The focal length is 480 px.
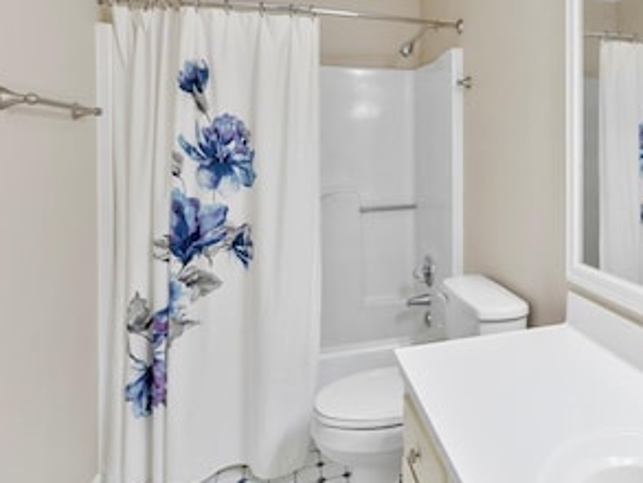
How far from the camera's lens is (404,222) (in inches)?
110

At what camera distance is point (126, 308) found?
2.13 metres

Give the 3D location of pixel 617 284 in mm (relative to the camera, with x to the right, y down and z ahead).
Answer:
(709, 108, 1047)

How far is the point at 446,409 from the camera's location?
37.1 inches

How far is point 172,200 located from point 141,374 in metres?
0.66

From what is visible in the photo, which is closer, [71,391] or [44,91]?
[44,91]

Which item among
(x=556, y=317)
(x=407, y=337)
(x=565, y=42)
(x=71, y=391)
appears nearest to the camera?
(x=565, y=42)

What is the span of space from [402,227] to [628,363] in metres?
1.83

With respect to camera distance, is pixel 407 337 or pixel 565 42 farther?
pixel 407 337

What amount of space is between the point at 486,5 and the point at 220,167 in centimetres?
123

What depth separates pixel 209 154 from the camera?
2.04 m

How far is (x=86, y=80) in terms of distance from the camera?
191 cm

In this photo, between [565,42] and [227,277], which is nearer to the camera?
[565,42]

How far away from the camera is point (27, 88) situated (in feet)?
5.02

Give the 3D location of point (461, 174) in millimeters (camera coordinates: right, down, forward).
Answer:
(629, -296, 2024)

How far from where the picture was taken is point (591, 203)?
1.16m

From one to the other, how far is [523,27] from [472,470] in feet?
4.19

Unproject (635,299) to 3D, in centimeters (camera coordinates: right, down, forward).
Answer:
(71, 14, 99)

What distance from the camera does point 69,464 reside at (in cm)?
201

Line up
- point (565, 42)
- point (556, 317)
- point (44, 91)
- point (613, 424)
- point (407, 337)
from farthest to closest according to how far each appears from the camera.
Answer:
point (407, 337) → point (44, 91) → point (556, 317) → point (565, 42) → point (613, 424)

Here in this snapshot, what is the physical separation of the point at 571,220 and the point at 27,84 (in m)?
1.55

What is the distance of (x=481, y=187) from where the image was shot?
184 cm

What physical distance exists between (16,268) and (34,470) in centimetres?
61
